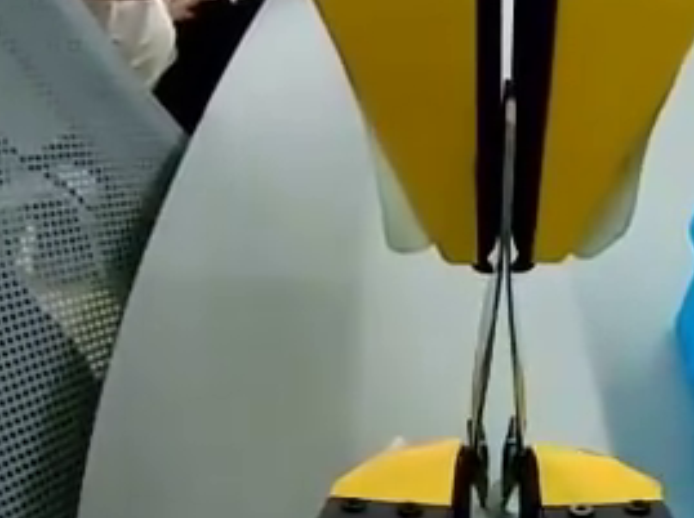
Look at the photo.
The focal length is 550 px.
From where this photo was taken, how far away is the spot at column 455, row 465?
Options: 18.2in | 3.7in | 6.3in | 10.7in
3.7in
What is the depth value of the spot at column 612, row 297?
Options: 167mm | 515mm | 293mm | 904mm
167mm
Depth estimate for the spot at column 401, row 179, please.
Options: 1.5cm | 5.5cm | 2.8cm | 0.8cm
5.5cm
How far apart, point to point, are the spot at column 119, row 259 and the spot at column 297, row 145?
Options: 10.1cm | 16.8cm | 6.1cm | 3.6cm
10.1cm
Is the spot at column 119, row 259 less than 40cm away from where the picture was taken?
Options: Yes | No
Yes
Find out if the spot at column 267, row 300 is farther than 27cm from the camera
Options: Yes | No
No
